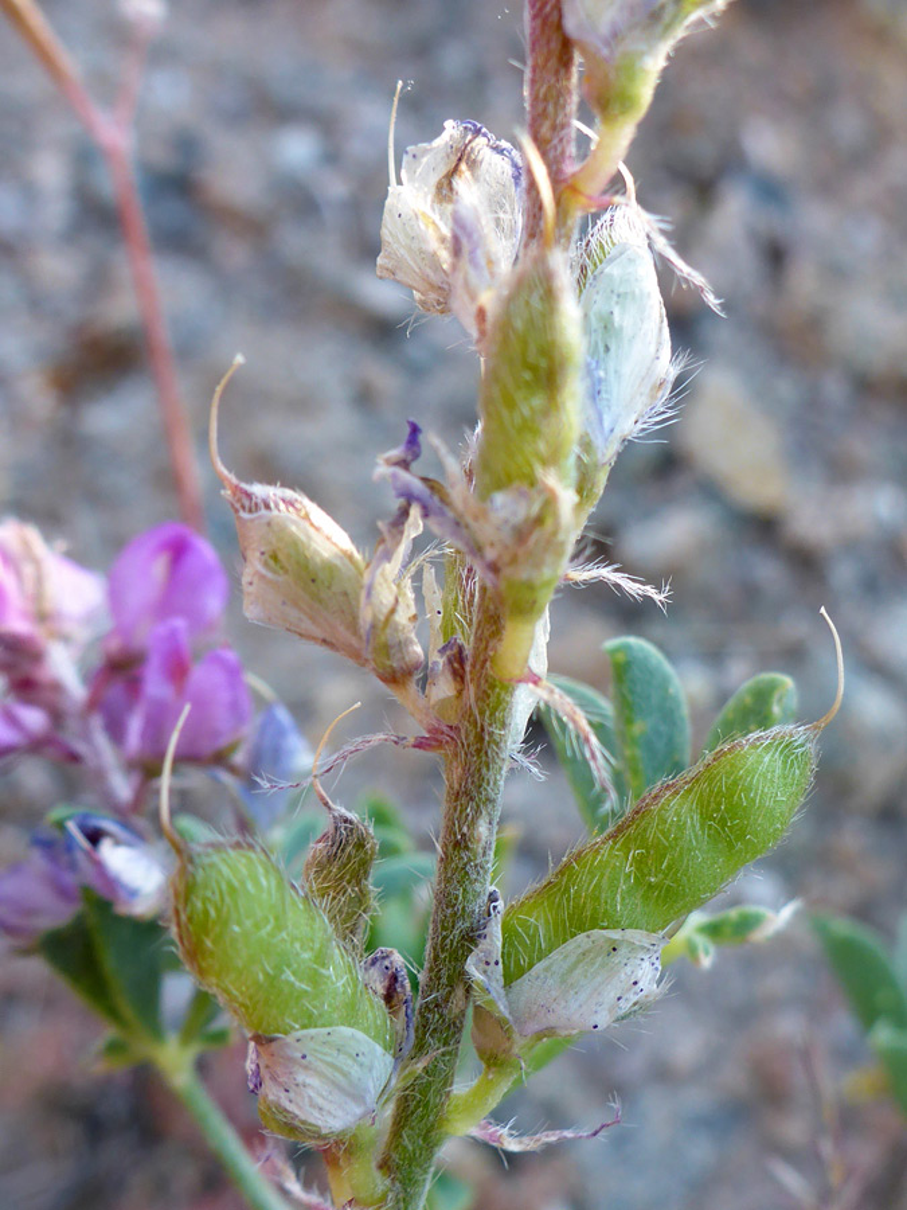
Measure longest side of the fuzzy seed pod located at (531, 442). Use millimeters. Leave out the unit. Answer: 14
